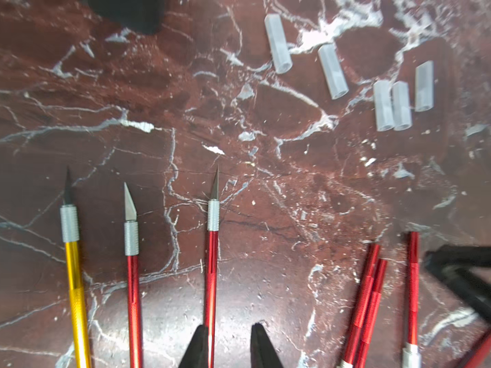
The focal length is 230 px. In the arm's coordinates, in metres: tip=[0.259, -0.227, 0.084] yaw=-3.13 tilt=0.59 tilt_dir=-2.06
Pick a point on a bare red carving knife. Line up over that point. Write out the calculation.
Bare red carving knife: pixel (212, 276)
Going straight down, the gripper lands at: (197, 283)
Error right in the picture: about 0.010 m
Error up in the picture: about 0.005 m
Picture right, in the arm's axes = (cos(yaw), sin(yaw)) = (cos(-3.13), sin(-3.13)) = (-1.000, -0.012)
Picture up, in the arm's axes = (-sin(yaw), cos(yaw)) = (0.012, -1.000)
Move = error right * picture right + error up * picture up = 0.010 * (-1.000, -0.012) + 0.005 * (0.012, -1.000) = (-0.010, -0.005) m
New position = tip + move = (0.259, -0.227) + (-0.010, -0.005) = (0.249, -0.232) m
Length of the move = sqrt((-0.010)^2 + (-0.005)^2) = 0.011 m
Lined up before moving (within 0.02 m)? 0.011 < 0.02, so yes
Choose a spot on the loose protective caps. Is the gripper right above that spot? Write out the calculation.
Loose protective caps: pixel (402, 106)
Going straight down, the gripper lands at: (197, 283)
Error right in the picture: about 0.183 m
Error up in the picture: about 0.138 m
Picture right, in the arm's axes = (cos(yaw), sin(yaw)) = (cos(-3.13), sin(-3.13)) = (-1.000, -0.012)
Picture up, in the arm's axes = (-sin(yaw), cos(yaw)) = (0.012, -1.000)
Move = error right * picture right + error up * picture up = 0.183 * (-1.000, -0.012) + 0.138 * (0.012, -1.000) = (-0.181, -0.140) m
New position = tip + move = (0.259, -0.227) + (-0.181, -0.140) = (0.078, -0.367) m
Length of the move = sqrt((-0.181)^2 + (-0.140)^2) = 0.229 m
Lined up (within 0.02 m)? 0.229 >= 0.02, so no
